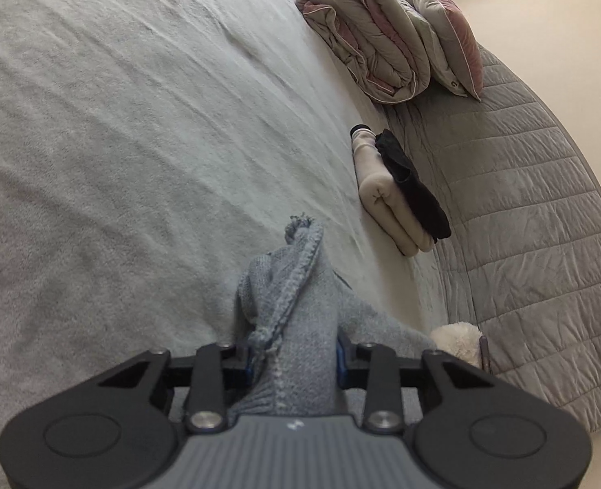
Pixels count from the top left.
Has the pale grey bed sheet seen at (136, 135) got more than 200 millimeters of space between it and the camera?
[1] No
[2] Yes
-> [1]
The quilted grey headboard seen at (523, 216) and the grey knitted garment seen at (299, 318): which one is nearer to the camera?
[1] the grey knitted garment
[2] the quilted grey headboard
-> [1]
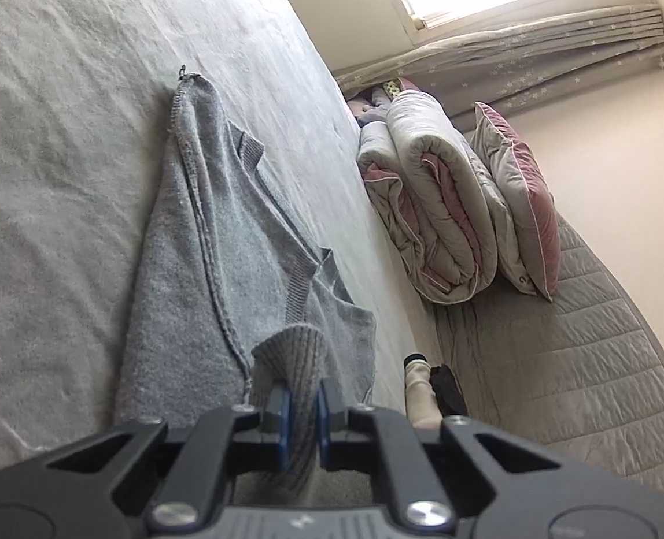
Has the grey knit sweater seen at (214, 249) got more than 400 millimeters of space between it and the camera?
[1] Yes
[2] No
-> [2]
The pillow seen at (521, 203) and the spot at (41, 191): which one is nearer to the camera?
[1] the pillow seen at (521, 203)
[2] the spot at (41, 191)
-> [2]
